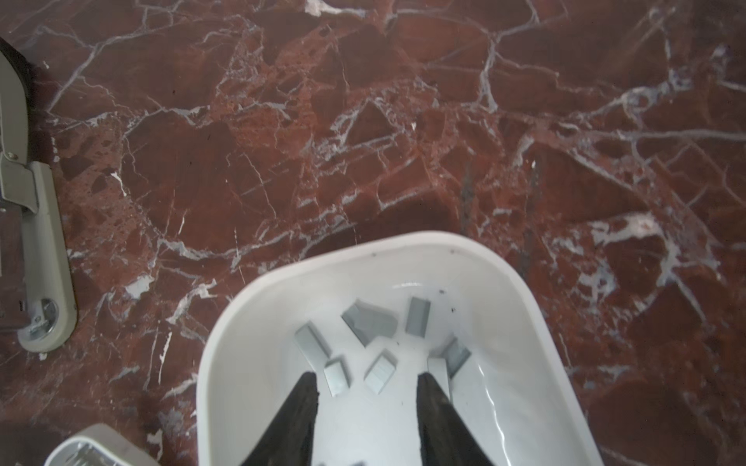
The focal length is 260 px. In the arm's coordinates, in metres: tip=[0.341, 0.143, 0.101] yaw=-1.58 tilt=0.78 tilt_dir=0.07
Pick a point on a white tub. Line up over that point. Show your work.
White tub: at (514, 397)
Going straight down, the gripper lands at: (370, 356)
Offset right in the image ≈ 0.088 m
Offset up in the image ≈ -0.021 m
Image right, in the arm's axes = (cos(yaw), sin(yaw)) = (cos(-1.58), sin(-1.58)) = (-0.009, -1.000)
Image up, in the arm's axes = (-sin(yaw), cos(yaw)) = (1.000, -0.009)
Move = offset right · image right + offset up · image up = 0.088 · (-0.009, -1.000) + (-0.021) · (1.000, -0.009) = (-0.022, -0.088) m
Goal = tip + move = (0.341, 0.143) + (-0.022, -0.088) = (0.319, 0.055) m
Length of the move = √((-0.022)² + (-0.088)²) = 0.091 m
Already lined up (within 0.02 m)? 0.091 ≥ 0.02, so no
